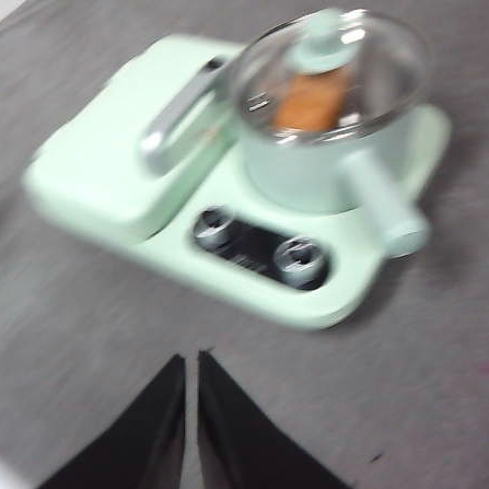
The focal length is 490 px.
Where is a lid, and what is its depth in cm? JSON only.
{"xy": [341, 67], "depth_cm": 37.3}
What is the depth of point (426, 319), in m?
0.407
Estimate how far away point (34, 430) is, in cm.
42.9
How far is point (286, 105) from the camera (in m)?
0.405
